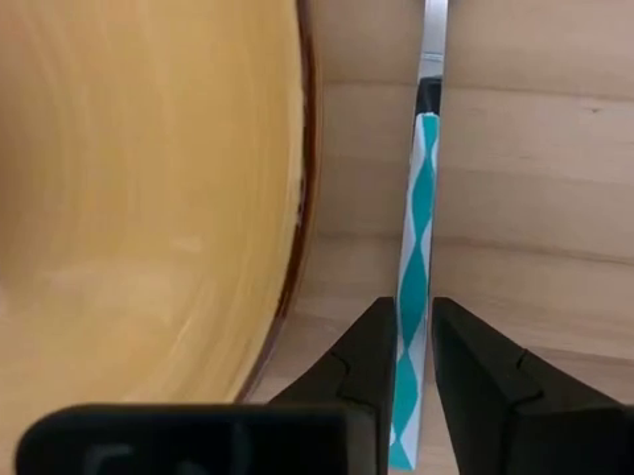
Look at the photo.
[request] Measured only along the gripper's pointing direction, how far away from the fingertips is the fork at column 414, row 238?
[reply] 0.8 cm
